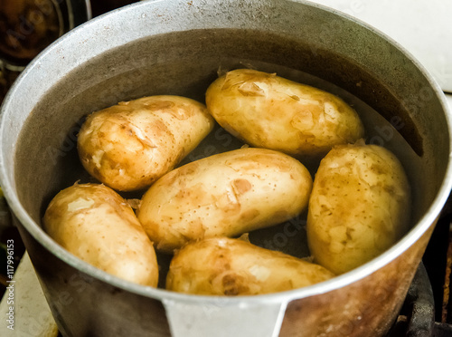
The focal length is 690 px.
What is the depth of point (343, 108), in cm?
38.7
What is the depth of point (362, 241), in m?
0.336
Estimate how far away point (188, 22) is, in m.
0.389
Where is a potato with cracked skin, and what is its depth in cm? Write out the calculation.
Pixel: (224, 197)
Endpoints: (139, 218), (309, 175)
Size in the image = √((309 - 139)² + (218 - 175)²) = 175 px
Actual size ≈ 9.0 cm
Depth = focal length × actual size / size in the image = 690 × 9.0 / 175 = 35.5 cm
